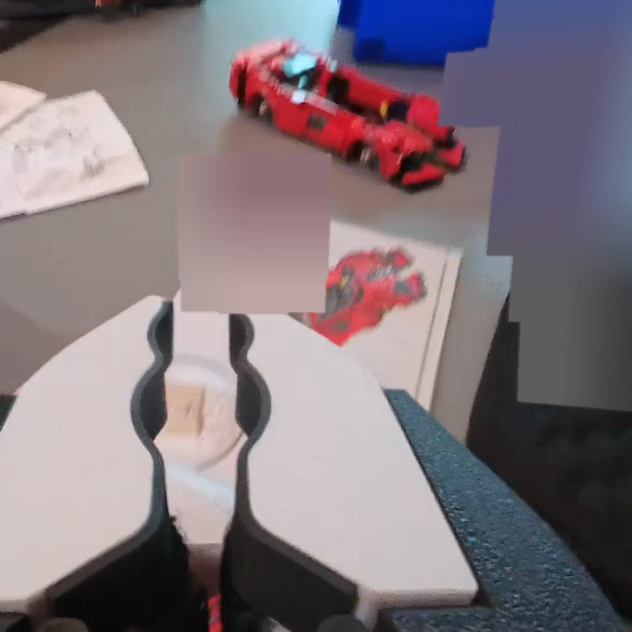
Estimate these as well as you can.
The z-distance from the camera to the printed car sheet at column 374, row 287 is 0.287 metres.
The actual distance between the part-built red Lego car at column 339, row 112 and the printed car sheet at column 374, row 287 is close to 0.138 metres.
The z-distance from the camera to the part-built red Lego car at column 339, row 112 is 0.362 metres.
